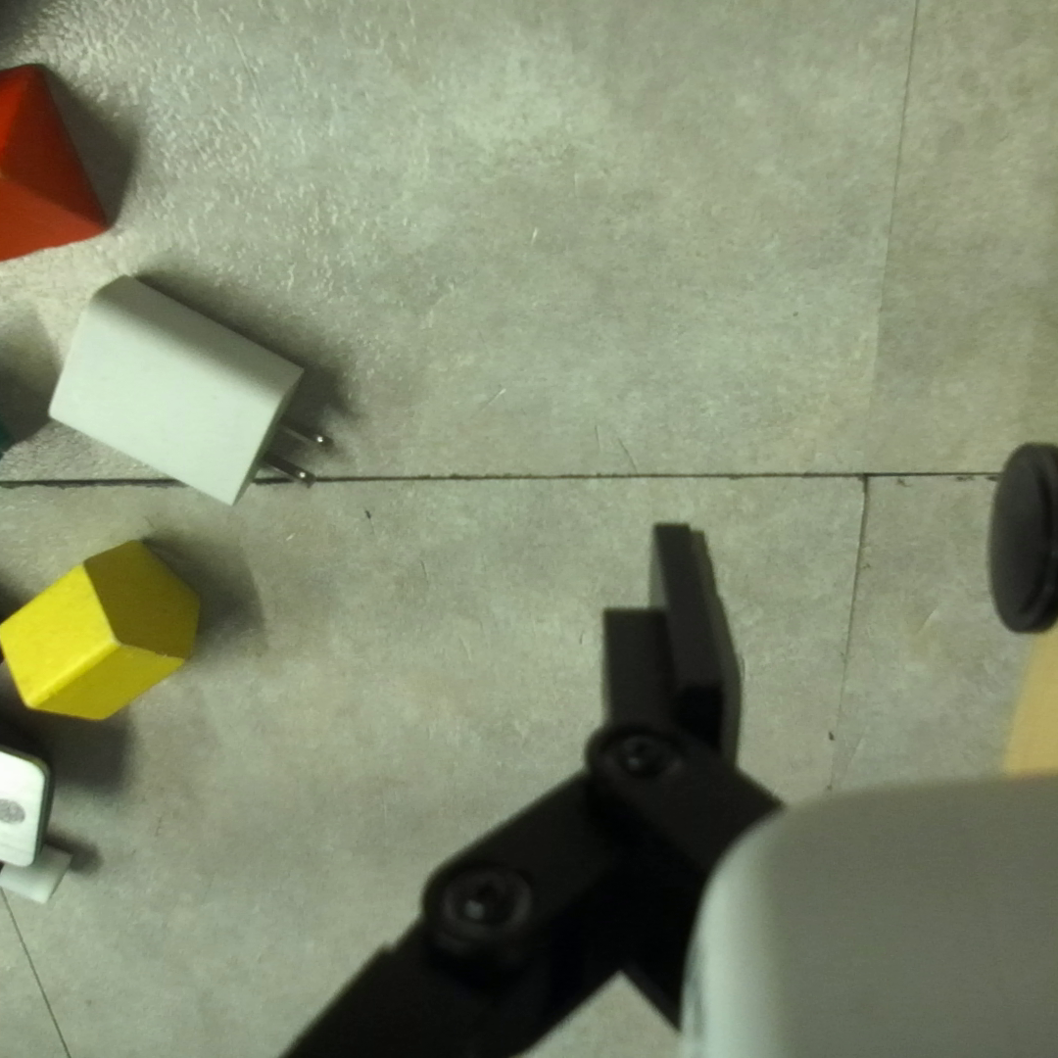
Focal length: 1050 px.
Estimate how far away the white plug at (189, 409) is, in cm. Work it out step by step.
Real size ≈ 4.2 cm
Edge pixels: (160, 470), (229, 330)
Size in the image = √((229 − 160)² + (470 − 330)²) = 156 px
Depth = focal length × real size ÷ size in the image = 1050 × 4.2 ÷ 156 = 28.3 cm
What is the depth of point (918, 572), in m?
0.310
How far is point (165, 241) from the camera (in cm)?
27.5
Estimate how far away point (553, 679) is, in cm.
33.6
